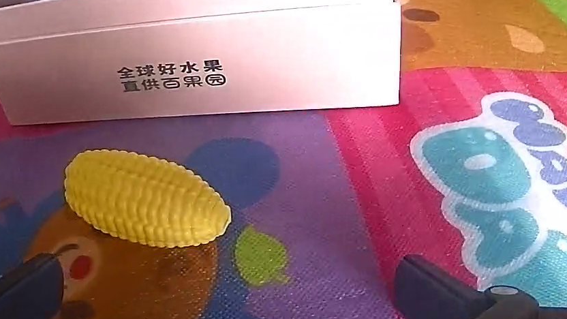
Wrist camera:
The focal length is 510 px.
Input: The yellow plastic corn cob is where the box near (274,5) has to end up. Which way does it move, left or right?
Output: left
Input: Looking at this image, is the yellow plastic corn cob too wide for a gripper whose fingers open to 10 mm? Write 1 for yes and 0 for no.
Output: 1
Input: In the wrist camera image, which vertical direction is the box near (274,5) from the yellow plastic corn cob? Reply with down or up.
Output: up
